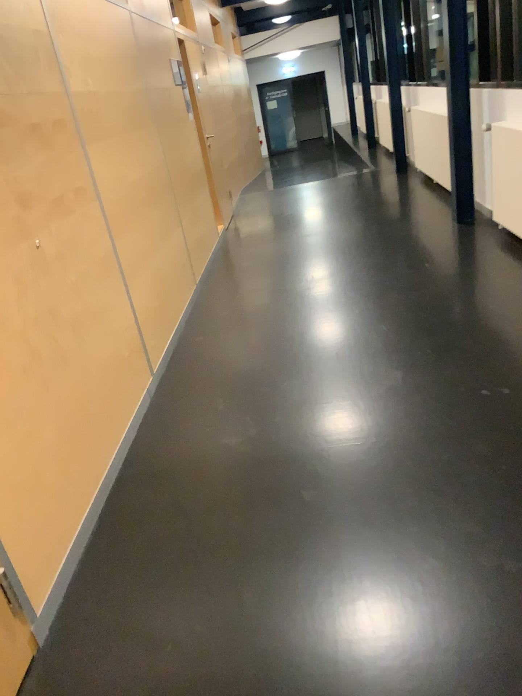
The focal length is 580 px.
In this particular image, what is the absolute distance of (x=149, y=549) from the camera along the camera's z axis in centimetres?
205

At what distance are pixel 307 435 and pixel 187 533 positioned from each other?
2.27 feet

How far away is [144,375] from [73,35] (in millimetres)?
1712

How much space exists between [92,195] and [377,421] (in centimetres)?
166

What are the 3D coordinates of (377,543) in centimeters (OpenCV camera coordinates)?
(38, 66, 186)

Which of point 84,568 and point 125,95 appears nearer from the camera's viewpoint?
point 84,568

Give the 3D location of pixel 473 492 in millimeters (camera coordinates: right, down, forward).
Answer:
(738, 524, 1990)

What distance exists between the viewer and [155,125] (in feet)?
13.7

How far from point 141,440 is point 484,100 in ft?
12.2

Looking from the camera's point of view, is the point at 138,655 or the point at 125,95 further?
the point at 125,95

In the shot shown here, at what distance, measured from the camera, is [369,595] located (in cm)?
168

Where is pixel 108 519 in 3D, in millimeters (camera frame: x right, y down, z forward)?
(-588, 697, 2242)

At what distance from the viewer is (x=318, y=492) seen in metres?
2.15

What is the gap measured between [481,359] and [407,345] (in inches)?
16.2

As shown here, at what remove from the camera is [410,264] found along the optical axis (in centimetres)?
430

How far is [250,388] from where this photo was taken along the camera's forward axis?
300 cm

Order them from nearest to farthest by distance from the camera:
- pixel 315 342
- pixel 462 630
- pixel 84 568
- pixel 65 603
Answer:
pixel 462 630, pixel 65 603, pixel 84 568, pixel 315 342

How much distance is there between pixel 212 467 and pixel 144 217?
1.74m

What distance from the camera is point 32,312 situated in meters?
1.98

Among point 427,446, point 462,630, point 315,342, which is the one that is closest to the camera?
point 462,630

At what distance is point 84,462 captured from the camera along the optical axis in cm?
221

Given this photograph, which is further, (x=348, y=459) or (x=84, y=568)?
(x=348, y=459)

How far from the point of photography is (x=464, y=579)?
1.67 meters
